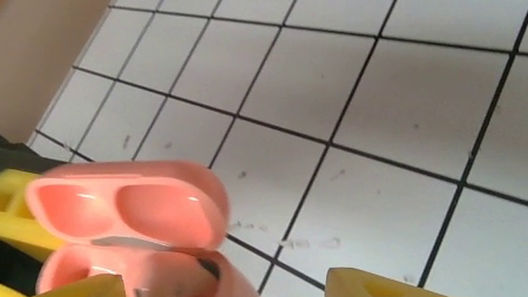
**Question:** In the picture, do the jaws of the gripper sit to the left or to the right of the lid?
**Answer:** Right.

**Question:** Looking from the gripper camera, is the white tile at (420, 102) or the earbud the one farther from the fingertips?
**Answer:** The white tile.

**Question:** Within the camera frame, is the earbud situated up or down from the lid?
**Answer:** Down.

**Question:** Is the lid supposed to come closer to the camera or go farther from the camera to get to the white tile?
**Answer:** Farther.

